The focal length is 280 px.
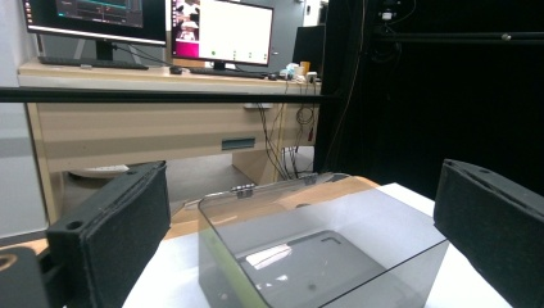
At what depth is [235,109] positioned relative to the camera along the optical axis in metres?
1.51

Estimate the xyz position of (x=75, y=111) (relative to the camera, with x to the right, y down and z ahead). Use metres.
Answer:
(-0.816, -0.176, 1.139)

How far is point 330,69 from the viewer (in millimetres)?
1425

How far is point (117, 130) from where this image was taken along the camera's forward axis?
1.26 metres

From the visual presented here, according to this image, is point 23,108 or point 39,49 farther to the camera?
point 39,49

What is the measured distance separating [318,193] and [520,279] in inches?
13.43

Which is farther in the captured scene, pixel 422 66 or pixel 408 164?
pixel 408 164

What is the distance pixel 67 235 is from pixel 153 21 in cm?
174.9

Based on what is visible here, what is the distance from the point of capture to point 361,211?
394 millimetres

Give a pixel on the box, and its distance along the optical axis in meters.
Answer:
(321, 256), 0.378 meters

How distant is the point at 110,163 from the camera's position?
4.269 feet

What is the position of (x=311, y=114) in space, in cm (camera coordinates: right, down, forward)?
(25.0, -25.4, 182.1)

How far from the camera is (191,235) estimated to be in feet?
1.29

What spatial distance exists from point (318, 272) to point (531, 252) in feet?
1.02

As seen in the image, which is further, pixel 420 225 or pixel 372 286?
pixel 420 225

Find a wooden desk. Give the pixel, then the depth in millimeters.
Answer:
(159, 121), 1343 millimeters

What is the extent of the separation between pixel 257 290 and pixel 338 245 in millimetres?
243

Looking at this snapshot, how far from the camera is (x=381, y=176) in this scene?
159.9 cm

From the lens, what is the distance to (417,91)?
1.36 metres
